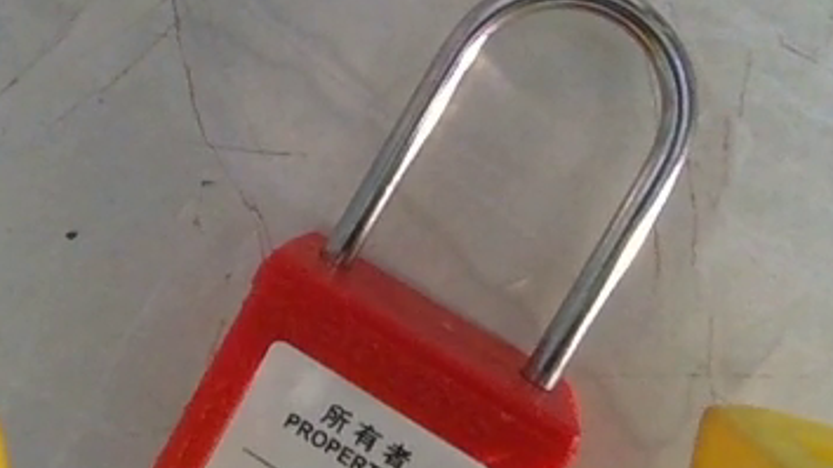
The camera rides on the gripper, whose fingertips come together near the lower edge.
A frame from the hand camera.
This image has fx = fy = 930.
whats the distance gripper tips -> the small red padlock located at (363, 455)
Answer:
6 millimeters
